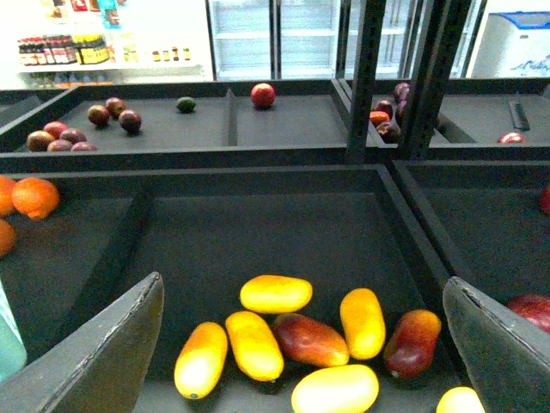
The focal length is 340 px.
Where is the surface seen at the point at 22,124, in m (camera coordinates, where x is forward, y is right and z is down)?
(1.276, -0.950, -0.325)

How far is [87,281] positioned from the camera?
2.009 feet

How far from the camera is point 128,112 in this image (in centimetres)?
129.4

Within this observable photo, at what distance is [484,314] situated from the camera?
83 mm

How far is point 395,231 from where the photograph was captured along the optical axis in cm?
75.5

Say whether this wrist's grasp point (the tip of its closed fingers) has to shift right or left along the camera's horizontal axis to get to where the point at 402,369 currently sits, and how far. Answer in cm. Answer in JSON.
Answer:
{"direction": "right", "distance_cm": 16.9}

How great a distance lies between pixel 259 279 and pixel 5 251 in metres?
0.56

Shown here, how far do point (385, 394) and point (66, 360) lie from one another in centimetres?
50.2

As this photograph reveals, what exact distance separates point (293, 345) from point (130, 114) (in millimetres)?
1127

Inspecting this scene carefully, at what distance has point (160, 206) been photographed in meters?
0.88

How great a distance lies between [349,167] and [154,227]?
0.51 metres

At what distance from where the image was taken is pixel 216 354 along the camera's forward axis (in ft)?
1.62

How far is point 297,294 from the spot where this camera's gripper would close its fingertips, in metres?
0.49

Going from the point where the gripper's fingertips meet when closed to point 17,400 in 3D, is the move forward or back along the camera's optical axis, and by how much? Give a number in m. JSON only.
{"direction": "back", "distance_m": 0.043}

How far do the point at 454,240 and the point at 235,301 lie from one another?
47.7 centimetres

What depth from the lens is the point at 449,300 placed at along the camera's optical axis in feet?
0.33

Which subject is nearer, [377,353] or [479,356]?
[479,356]

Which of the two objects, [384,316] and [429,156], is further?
[429,156]

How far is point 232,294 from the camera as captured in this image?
2.058 feet

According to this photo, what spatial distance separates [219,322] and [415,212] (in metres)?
0.49

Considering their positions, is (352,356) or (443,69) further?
(443,69)

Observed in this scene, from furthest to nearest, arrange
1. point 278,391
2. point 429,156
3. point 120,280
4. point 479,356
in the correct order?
point 429,156, point 120,280, point 278,391, point 479,356

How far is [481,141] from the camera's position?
1.11m

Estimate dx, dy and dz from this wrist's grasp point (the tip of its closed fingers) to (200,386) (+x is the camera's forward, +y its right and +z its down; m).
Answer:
(0.356, -0.108, 0.214)

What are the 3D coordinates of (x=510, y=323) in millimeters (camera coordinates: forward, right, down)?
(78, 54, 26)

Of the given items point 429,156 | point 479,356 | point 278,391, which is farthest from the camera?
point 429,156

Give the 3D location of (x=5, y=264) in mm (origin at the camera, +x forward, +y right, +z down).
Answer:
(704, -560, 112)
